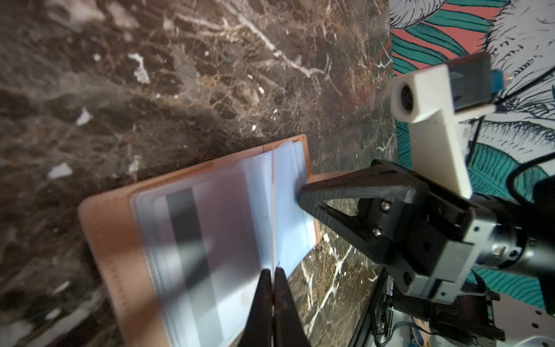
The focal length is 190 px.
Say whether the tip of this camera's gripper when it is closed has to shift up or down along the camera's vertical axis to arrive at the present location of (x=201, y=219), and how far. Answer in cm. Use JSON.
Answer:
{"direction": "up", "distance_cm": 2.5}

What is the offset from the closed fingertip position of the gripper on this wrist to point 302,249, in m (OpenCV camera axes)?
(0.029, 0.019, 0.086)

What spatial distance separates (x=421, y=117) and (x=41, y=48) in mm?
196

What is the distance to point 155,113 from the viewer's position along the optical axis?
0.314ft

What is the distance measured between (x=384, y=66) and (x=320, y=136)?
0.354m

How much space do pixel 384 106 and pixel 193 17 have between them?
445 mm

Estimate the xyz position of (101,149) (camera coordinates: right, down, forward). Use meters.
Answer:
(-0.070, -0.007, 0.080)

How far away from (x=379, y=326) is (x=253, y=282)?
13.35 inches

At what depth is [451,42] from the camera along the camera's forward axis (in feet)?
1.600

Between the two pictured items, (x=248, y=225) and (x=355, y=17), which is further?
(x=355, y=17)

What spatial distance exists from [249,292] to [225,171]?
0.075 m

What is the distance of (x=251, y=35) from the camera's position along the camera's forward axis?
143 millimetres

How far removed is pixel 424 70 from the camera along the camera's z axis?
0.406 ft

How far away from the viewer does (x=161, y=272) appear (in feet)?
0.291

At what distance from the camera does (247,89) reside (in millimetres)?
139

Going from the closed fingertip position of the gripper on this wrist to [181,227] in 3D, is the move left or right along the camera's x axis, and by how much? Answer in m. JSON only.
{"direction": "left", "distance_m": 0.043}

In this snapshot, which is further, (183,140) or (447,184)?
(447,184)

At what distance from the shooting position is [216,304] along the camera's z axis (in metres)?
0.108

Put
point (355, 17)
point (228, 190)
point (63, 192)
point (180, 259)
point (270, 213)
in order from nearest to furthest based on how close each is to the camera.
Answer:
point (63, 192), point (180, 259), point (228, 190), point (270, 213), point (355, 17)

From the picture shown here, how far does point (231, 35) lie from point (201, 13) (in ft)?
0.071

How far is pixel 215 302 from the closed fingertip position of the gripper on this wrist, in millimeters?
39

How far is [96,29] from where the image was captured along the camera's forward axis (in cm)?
8.0

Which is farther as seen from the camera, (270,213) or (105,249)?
(270,213)

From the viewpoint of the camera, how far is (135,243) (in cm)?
8.2

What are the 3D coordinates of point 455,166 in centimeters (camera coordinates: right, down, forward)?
(12.0, 0.0, 12.7)

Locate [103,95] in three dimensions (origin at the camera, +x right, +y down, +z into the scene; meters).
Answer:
(-0.070, -0.028, 0.081)

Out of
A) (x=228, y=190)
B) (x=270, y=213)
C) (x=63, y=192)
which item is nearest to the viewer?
(x=63, y=192)
